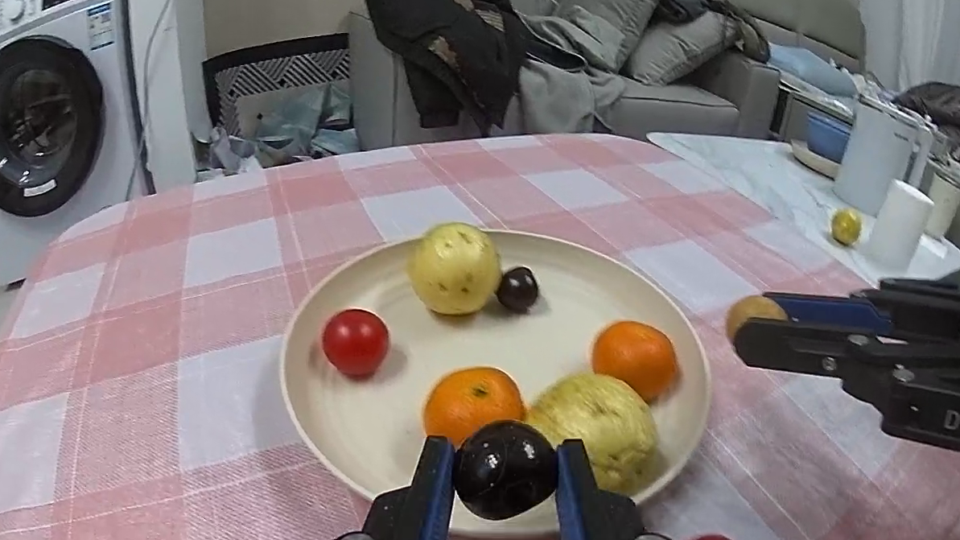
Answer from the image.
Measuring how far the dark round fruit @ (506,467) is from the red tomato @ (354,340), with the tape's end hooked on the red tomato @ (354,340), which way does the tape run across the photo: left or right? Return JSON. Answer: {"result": "right"}
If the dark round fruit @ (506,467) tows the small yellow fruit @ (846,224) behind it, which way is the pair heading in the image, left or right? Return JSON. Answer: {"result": "left"}
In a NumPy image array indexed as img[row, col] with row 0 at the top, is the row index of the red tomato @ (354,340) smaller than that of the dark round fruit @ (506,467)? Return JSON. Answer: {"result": "yes"}
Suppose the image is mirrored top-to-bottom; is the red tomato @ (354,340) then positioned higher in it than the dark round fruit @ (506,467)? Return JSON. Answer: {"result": "no"}
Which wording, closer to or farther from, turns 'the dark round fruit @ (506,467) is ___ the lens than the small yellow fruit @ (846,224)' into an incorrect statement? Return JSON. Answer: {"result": "farther from"}
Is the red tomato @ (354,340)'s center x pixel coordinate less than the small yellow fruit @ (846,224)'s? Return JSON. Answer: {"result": "yes"}
